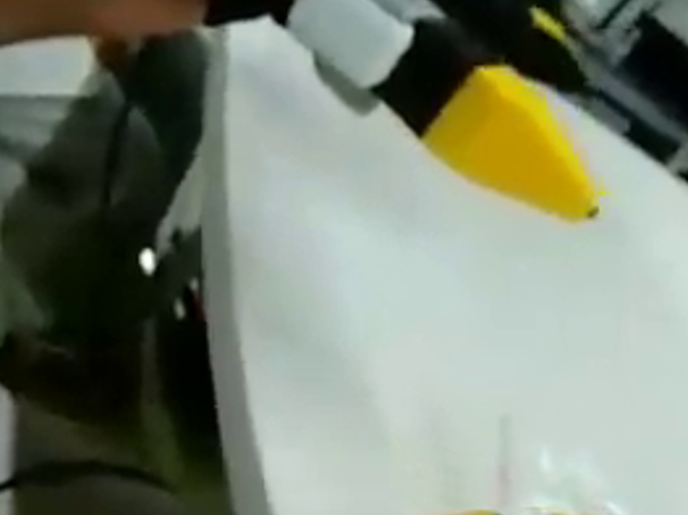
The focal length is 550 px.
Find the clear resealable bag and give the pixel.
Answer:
(553, 487)

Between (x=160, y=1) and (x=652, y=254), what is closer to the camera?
(x=160, y=1)

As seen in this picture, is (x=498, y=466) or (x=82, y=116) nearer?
(x=498, y=466)

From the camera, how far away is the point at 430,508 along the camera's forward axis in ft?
0.417

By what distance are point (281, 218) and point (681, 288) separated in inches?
12.43

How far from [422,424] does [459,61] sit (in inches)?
3.80

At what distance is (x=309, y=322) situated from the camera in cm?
15.3

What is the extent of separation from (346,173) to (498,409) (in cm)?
10.9

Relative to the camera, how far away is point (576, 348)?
218 millimetres

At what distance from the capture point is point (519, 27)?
0.677 feet

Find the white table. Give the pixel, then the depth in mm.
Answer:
(425,291), 193 mm

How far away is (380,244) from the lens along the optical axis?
199mm

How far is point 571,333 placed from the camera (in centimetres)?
22.5

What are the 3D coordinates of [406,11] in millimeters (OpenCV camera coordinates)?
(13, -61, 127)

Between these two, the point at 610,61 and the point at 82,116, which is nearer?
the point at 82,116

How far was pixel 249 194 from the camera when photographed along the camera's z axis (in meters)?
0.177

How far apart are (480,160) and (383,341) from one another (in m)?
0.065

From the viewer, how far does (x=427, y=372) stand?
165 mm

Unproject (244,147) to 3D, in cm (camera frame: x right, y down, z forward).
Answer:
(-3.7, -3.8, 19.3)
